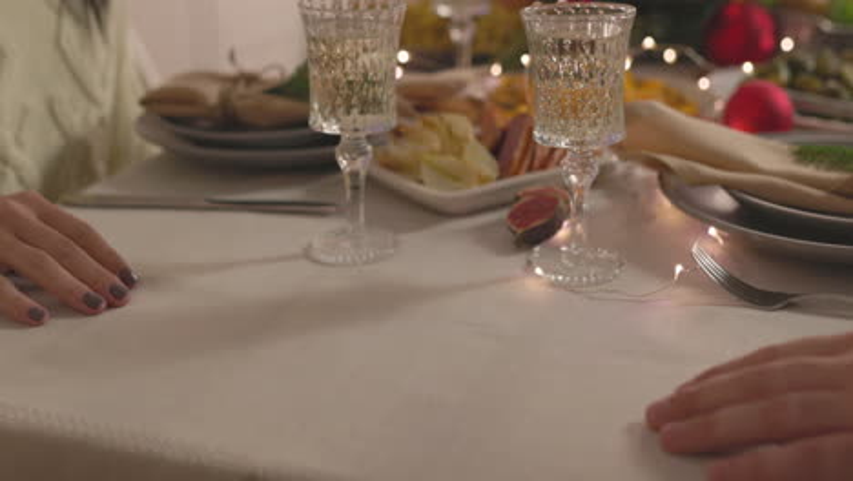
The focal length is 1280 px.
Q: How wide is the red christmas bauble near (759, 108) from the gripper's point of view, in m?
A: 0.064 metres.
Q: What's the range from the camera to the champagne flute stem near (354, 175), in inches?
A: 37.6 inches.
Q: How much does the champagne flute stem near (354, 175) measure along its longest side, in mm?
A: 69 millimetres.
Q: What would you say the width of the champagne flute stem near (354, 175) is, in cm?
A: 1.5 centimetres.
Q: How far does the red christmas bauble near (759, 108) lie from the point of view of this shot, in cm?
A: 120.8 centimetres.
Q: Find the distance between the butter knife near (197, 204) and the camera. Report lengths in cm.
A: 101.5 centimetres.
